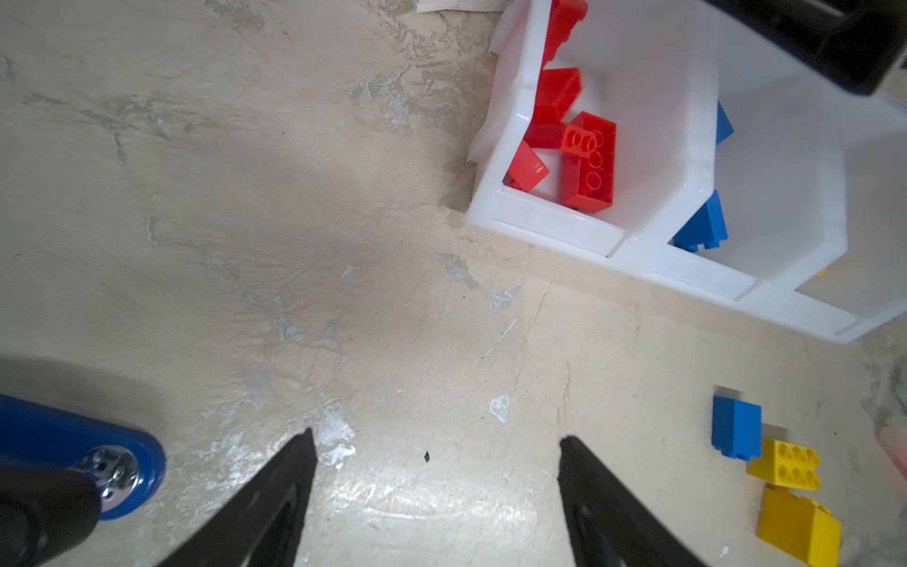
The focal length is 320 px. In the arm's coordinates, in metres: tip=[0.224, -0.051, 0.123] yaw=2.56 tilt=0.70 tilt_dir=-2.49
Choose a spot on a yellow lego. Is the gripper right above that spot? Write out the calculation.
Yellow lego: pixel (798, 526)
Where the gripper would land: (388, 396)
Error right in the image ≈ 0.316 m
Error up in the image ≈ -0.101 m
Image right, in the arm's axes = (cos(yaw), sin(yaw)) = (cos(2.56), sin(2.56)) = (-0.836, 0.549)
Image up, in the arm's axes = (-sin(yaw), cos(yaw)) = (-0.549, -0.836)
Move = error right × image right + error up × image up = 0.316 × (-0.836, 0.549) + (-0.101) × (-0.549, -0.836) = (-0.209, 0.258) m
Target = tip + move = (0.224, -0.051) + (-0.209, 0.258) = (0.015, 0.207) m
Distance to move = √((-0.209)² + 0.258²) = 0.332 m
Lined up (within 0.02 m)? 0.332 ≥ 0.02, so no
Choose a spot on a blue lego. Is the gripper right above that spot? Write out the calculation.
Blue lego: pixel (735, 416)
Where the gripper would land: (388, 396)
Error right in the image ≈ 0.274 m
Error up in the image ≈ -0.025 m
Image right, in the arm's axes = (cos(yaw), sin(yaw)) = (cos(2.56), sin(2.56)) = (-0.836, 0.549)
Image up, in the arm's axes = (-sin(yaw), cos(yaw)) = (-0.549, -0.836)
Move = error right × image right + error up × image up = 0.274 × (-0.836, 0.549) + (-0.025) × (-0.549, -0.836) = (-0.215, 0.171) m
Target = tip + move = (0.224, -0.051) + (-0.215, 0.171) = (0.009, 0.120) m
Distance to move = √((-0.215)² + 0.171²) = 0.275 m
Lined up (within 0.02 m)? 0.275 ≥ 0.02, so no
